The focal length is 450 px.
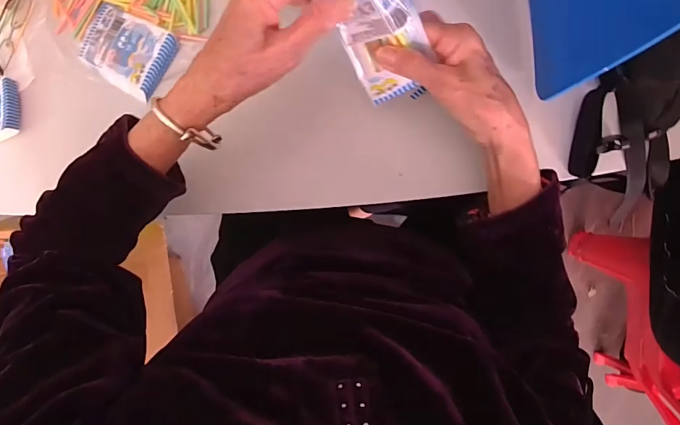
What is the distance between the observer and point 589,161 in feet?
1.153

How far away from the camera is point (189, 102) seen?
0.256 m

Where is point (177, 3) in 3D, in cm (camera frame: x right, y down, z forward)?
(-15.7, -20.7, 38.5)

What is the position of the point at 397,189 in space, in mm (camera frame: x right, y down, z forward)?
(59, -23, 457)

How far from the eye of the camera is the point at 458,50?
29.6 centimetres

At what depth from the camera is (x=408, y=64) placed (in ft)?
1.013

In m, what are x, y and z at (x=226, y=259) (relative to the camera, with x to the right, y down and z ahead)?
(-0.144, 0.063, 0.562)

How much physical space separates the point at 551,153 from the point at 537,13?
125mm

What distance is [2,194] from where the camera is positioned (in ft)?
1.396

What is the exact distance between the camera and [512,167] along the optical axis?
0.321 m

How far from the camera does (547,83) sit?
35.7 cm

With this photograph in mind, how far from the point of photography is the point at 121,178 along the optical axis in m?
0.290

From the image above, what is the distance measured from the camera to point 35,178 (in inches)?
16.59

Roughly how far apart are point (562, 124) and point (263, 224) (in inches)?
14.69
